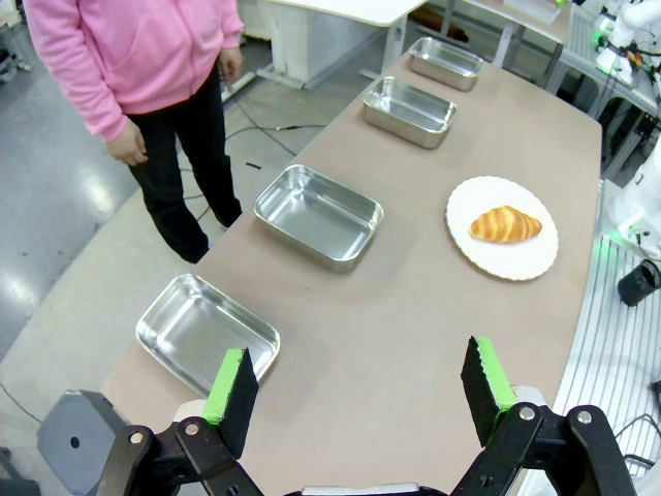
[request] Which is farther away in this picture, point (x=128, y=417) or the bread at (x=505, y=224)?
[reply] the bread at (x=505, y=224)
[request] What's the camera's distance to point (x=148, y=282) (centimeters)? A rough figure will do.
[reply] 153 centimeters
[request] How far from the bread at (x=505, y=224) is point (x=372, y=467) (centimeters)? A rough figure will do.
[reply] 44 centimeters
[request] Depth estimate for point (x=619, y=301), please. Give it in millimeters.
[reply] 730 millimeters
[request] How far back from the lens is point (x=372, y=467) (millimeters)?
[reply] 434 millimeters
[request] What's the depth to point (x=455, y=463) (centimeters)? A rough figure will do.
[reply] 44 centimeters
